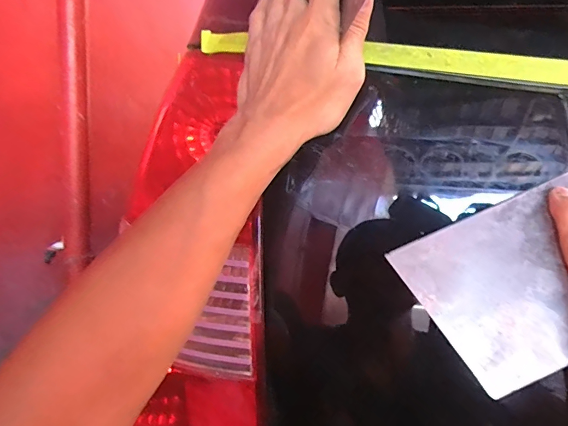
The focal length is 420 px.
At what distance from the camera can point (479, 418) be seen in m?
0.526

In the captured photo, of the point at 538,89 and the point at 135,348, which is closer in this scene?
the point at 135,348

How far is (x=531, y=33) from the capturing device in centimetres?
28.2

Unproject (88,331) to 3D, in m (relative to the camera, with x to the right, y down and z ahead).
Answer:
(-0.102, 0.061, 0.227)

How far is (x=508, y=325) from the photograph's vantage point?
0.786ft

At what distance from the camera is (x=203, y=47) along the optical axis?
14.59 inches

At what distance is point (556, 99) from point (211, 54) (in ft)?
0.925

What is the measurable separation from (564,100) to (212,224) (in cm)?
24.8

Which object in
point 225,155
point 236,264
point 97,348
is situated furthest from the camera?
point 236,264

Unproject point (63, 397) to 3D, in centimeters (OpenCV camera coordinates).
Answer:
(-11.1, 9.3, 22.1)

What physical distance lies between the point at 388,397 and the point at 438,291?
1.104 ft

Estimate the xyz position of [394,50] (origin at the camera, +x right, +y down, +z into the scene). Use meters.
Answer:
(0.083, -0.122, 0.302)

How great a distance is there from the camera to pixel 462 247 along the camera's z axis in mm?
260

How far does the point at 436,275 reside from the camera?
25.8 cm

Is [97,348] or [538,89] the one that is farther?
[538,89]

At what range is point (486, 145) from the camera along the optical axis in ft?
0.914

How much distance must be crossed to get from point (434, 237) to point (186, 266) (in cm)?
15.7

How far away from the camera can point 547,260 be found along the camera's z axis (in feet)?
0.809

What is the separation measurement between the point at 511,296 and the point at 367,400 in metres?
0.345

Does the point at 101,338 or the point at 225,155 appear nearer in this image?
the point at 101,338

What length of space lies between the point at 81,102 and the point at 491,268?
4.230 feet

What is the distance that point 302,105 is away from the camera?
279mm

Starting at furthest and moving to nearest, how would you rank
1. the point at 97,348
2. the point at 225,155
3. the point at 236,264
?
the point at 236,264, the point at 225,155, the point at 97,348
